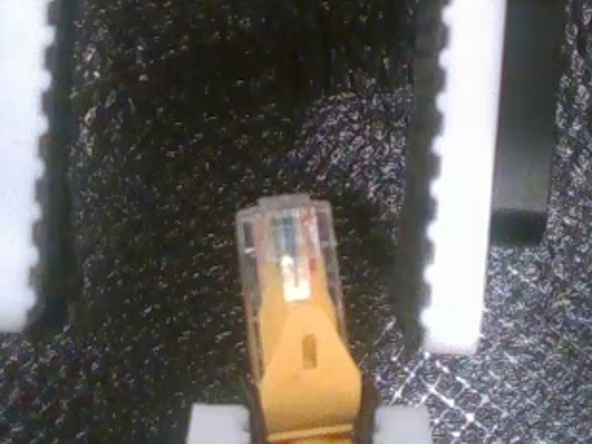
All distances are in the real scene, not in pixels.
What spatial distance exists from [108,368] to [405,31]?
17.9 cm

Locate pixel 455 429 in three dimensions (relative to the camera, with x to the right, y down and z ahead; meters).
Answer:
(0.062, 0.081, 0.455)

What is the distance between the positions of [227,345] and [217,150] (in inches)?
3.07

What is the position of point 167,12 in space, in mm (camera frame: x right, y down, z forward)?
(-52, -85, 473)

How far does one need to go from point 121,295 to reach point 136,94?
8.1 cm

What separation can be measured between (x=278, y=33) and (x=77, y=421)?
0.569 feet

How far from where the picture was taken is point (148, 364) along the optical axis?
0.46m

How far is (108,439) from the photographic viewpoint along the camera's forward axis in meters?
0.46

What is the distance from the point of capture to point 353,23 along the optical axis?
0.47m

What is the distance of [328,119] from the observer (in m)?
0.47

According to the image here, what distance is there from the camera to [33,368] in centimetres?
46.3

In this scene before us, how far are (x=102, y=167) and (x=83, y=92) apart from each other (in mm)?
32

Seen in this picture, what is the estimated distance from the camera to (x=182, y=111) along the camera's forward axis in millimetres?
470

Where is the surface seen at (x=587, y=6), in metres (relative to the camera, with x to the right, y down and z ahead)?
(0.118, -0.088, 0.471)

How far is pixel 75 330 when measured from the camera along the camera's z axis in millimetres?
464

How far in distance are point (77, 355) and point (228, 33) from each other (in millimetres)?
142

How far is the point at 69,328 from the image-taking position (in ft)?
1.52

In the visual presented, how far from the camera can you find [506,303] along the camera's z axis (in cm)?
45.8
